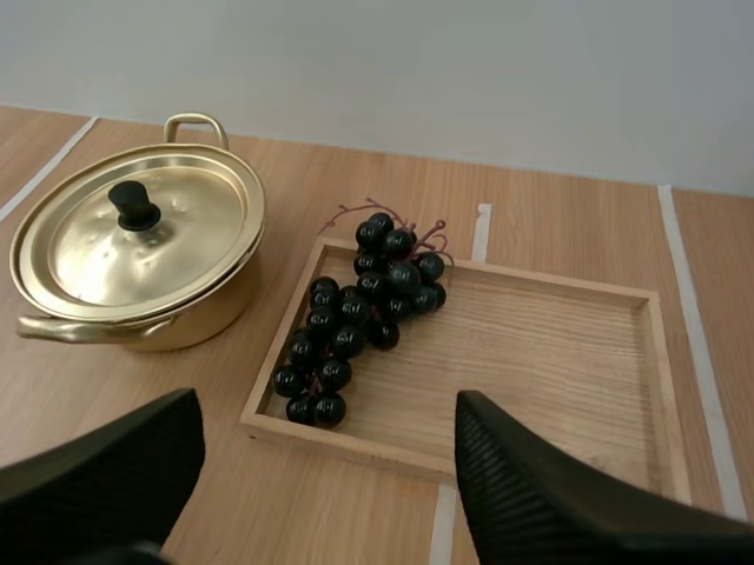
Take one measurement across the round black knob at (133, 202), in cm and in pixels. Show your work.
Real span ≈ 3.3 cm
Opposite edges: (125, 181), (144, 230)
Span in the image = sqrt((144 - 125)^2 + (230 - 181)^2) = 53 px
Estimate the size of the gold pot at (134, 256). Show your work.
Real span ≈ 16.9 cm
Opposite edges: (18, 328), (260, 186)
Span in the image = sqrt((260 - 18)^2 + (328 - 186)^2) = 281 px
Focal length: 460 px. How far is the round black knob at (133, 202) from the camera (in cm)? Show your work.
Depth = focal length * real span / span in the image = 460 * 3.3 / 53 = 28.6 cm
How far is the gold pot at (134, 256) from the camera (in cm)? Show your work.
Depth = focal length * real span / span in the image = 460 * 16.9 / 281 = 27.7 cm
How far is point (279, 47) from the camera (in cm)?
40.4
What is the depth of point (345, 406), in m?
0.28
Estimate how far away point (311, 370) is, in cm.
28.4
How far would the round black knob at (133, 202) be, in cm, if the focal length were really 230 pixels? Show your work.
Depth = focal length * real span / span in the image = 230 * 3.3 / 53 = 14.3 cm
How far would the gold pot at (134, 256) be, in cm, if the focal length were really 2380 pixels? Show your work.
Depth = focal length * real span / span in the image = 2380 * 16.9 / 281 = 143.1 cm
